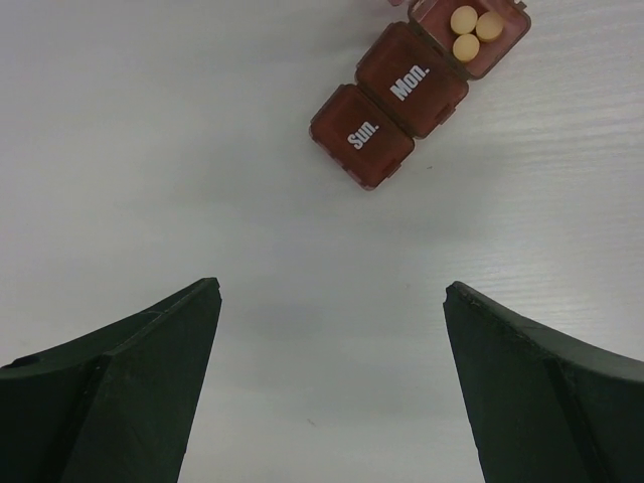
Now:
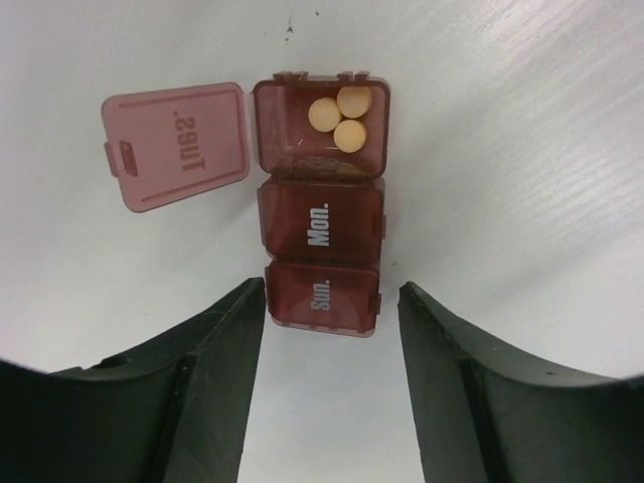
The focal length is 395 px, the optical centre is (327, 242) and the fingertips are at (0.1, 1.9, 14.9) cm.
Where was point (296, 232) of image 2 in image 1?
[390, 74]
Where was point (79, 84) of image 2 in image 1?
out of view
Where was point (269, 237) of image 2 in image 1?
[367, 63]
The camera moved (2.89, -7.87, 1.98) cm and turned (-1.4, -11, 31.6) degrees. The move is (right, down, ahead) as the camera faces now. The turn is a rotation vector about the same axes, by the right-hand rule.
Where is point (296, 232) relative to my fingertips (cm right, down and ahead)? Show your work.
In image 1: (390, 74)
Lens distortion: small
Corrected for the turn = (390, 74) rotated by (1.4, 11, -31.6) degrees = (362, 29)
Parallax in y = 29 - 232 = -203 px
Pixels from centre = 29 - 242 = -213 px
Depth = (focal length * move down - pixels from centre * move ahead) / parallax = (395 * (-7.87) - (-213) * 1.98) / (-203) = (-3108.65 - (-421.74)) / (-203) = -2686.91 / (-203) = 13.2 cm
Right of the camera = (x - centre x) * depth / focal length = (296 - 327) * 13.2 / 395 = -1.0 cm
Down from the camera = (y - centre y) * depth / focal length = (232 - 242) * 13.2 / 395 = -0.3 cm
Offset = (right, down, depth) - fingertips = (-1.0, -0.3, 13.2) - (0.1, 1.9, 14.9) = (-1.1, -2.2, -1.7) cm
Would the fingertips close on that exact spot? no
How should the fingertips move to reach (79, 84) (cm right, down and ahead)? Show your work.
In image 1: out of view, so can't triangulate
Depth by eye ≈ 14.2 cm
Right of the camera = (x - centre x) * depth / focal length = (79 - 327) * 14.2 / 395 = -8.9 cm
Down from the camera = (y - centre y) * depth / focal length = (84 - 242) * 14.2 / 395 = -5.7 cm
Offset = (right, down, depth) - fingertips = (-8.9, -5.7, 14.2) - (0.1, 1.9, 14.9) = (-9.0, -7.6, -0.7) cm
Would the fingertips close on that exact spot? no
